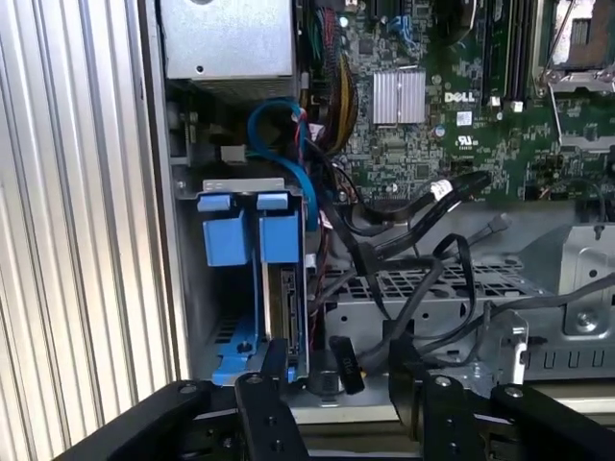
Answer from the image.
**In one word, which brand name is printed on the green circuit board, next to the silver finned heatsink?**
Dell

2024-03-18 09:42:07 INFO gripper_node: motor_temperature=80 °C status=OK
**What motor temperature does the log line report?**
80 °C

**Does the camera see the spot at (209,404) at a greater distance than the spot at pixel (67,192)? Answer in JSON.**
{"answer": false}

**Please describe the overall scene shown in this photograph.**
The photograph shows the inside of an open computer case, with a green circuit board at the upper right, a metal box at the upper left and blue plastic brackets below that box. Numerous black cables and a blue cable run through the middle of the case. A ridged, silvery surface lies to the left, and black gripper fingers extend into view from the bottom.

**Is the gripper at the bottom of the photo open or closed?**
The gripper is open, with a gap between its two black fingers.

